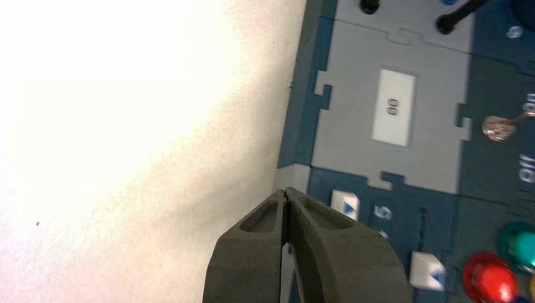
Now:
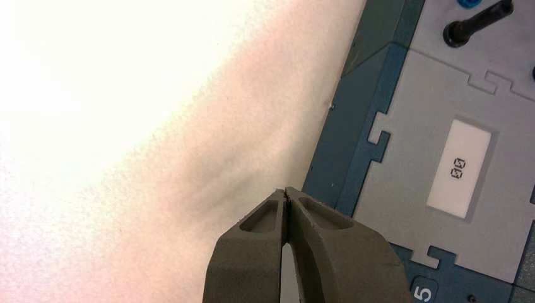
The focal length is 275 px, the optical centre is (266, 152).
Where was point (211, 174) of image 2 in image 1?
hidden
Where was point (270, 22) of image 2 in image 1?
hidden
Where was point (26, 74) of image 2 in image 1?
[106, 122]
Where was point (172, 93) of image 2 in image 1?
[225, 152]
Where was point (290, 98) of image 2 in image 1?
hidden
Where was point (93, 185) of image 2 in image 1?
[145, 224]
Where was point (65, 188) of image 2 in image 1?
[120, 224]
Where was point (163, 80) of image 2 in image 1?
[219, 141]
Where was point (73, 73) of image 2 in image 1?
[145, 125]
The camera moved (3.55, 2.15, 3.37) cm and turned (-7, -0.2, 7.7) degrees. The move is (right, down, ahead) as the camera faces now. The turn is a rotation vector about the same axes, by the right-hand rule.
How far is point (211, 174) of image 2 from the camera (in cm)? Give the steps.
In image 1: hidden, so can't triangulate
Estimated depth ~ 21.6 cm
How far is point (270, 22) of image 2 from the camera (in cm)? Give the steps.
In image 1: hidden, so can't triangulate
Estimated depth ~ 22.1 cm
